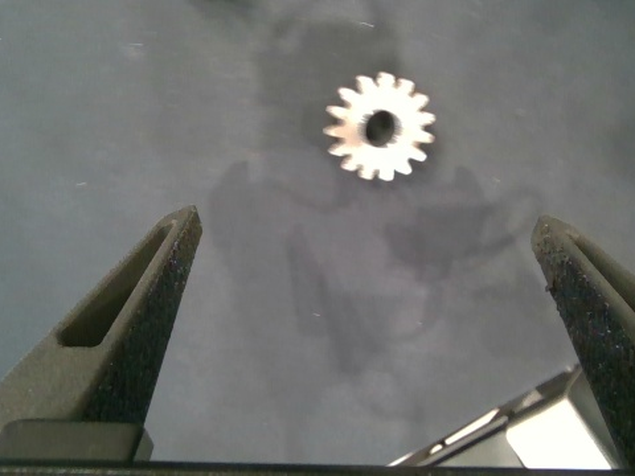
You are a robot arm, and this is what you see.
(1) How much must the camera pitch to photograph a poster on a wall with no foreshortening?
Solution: Approximately 66°
